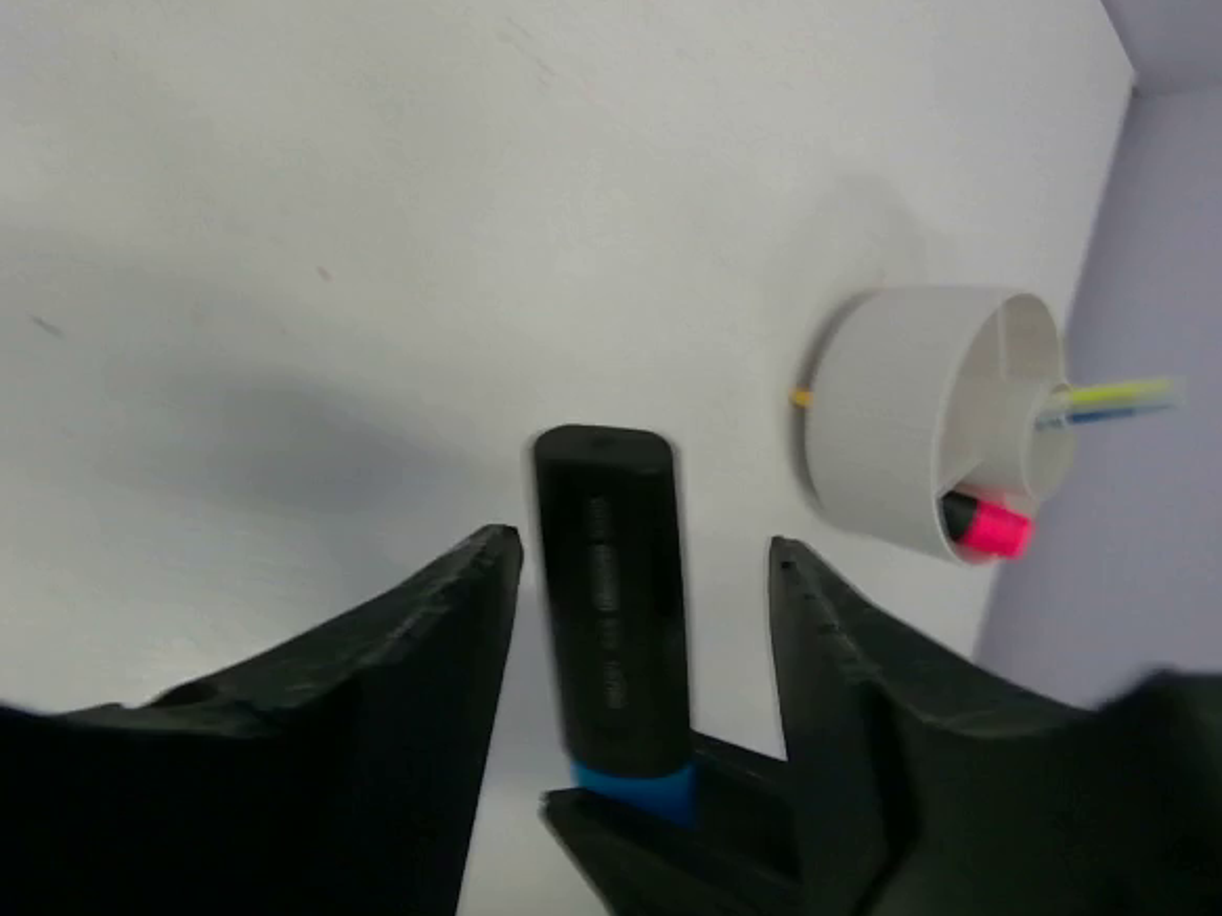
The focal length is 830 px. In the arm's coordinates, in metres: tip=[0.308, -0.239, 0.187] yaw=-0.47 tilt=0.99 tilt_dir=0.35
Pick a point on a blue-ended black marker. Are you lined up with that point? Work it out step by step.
Blue-ended black marker: pixel (608, 504)
Where the gripper would land, going straight down: (637, 550)
Gap right in the image ≈ -0.016 m
Gap up in the image ≈ 0.014 m
Image right, in the arm's axes = (cos(yaw), sin(yaw)) = (cos(-0.47), sin(-0.47)) = (0.892, -0.453)
Image up, in the arm's axes = (-sin(yaw), cos(yaw)) = (0.453, 0.892)
Move = gap right × image right + gap up × image up = -0.016 × (0.892, -0.453) + 0.014 × (0.453, 0.892) = (-0.008, 0.020) m
Target = tip + move = (0.308, -0.239) + (-0.008, 0.020) = (0.300, -0.219) m
Length of the move = √((-0.008)² + 0.020²) = 0.022 m
Lined up (within 0.02 m)? 0.022 ≥ 0.02, so no
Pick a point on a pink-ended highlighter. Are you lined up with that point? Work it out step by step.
Pink-ended highlighter: pixel (979, 525)
Where the gripper would land, going straight down: (637, 550)
Gap right in the image ≈ 0.322 m
Gap up in the image ≈ -0.082 m (as if seen from straight overhead; perspective puts the point's pixel above the landing spot)
Image right, in the arm's axes = (cos(yaw), sin(yaw)) = (cos(-0.47), sin(-0.47)) = (0.892, -0.453)
Image up, in the arm's axes = (-sin(yaw), cos(yaw)) = (0.453, 0.892)
Move = gap right × image right + gap up × image up = 0.322 × (0.892, -0.453) + (-0.082) × (0.453, 0.892) = (0.250, -0.219) m
Target = tip + move = (0.308, -0.239) + (0.250, -0.219) = (0.558, -0.458) m
Length of the move = √(0.250² + (-0.219)²) = 0.332 m
Lined up (within 0.02 m)? 0.332 ≥ 0.02, so no
